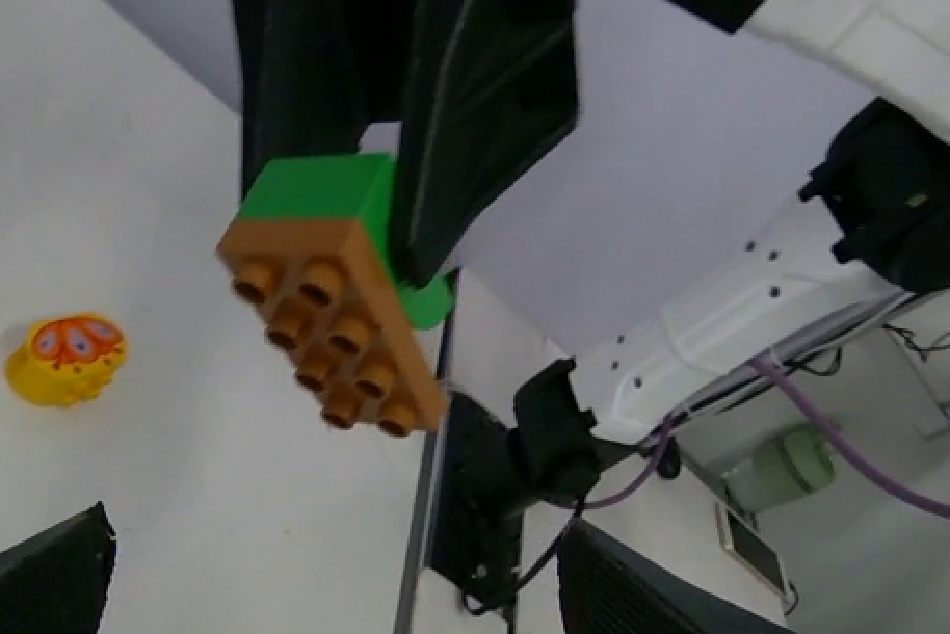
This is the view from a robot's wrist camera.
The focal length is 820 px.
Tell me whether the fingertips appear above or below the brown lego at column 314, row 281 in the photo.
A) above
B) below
B
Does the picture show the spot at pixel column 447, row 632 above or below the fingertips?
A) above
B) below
B
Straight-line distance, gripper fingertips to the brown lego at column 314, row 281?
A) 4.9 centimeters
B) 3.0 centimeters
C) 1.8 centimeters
A
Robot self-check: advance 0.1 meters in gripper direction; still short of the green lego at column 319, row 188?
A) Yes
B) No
B
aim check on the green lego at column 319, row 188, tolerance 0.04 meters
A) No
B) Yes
B
